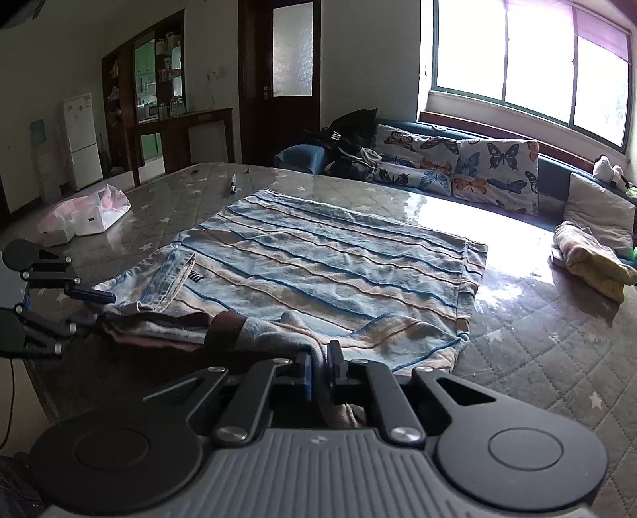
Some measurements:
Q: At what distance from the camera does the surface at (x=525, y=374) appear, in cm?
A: 21.5 cm.
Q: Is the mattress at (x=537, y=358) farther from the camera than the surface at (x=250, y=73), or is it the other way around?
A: The surface at (x=250, y=73).
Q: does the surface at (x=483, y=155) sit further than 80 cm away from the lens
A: Yes.
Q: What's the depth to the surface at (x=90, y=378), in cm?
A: 20.3 cm.
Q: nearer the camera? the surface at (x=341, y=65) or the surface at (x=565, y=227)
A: The surface at (x=565, y=227).
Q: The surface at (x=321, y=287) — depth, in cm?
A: 32.8 cm.
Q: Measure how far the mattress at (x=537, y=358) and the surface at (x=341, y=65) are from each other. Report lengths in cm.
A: 233.4 cm.
